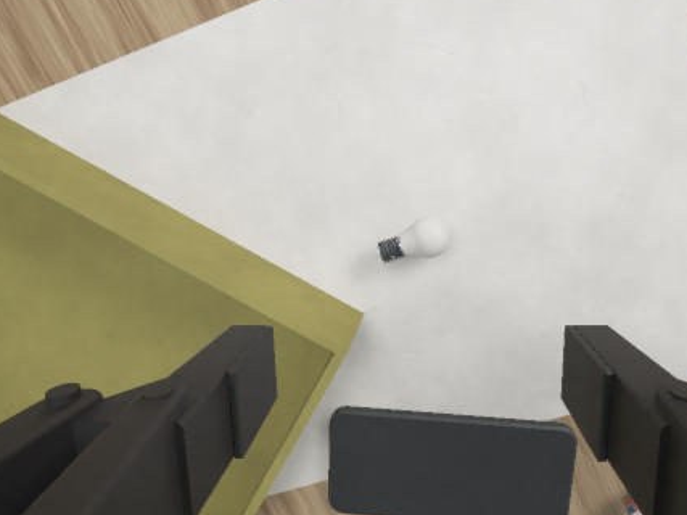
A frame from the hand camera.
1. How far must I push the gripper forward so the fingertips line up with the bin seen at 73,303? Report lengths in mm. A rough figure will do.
176 mm
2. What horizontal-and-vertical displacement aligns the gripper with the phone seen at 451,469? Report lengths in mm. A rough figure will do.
right 23 mm; down 149 mm
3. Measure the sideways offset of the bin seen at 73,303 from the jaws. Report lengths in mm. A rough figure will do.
left 218 mm
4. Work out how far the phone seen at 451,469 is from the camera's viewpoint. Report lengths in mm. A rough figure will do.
294 mm
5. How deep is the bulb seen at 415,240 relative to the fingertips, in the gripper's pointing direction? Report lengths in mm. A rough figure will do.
150 mm
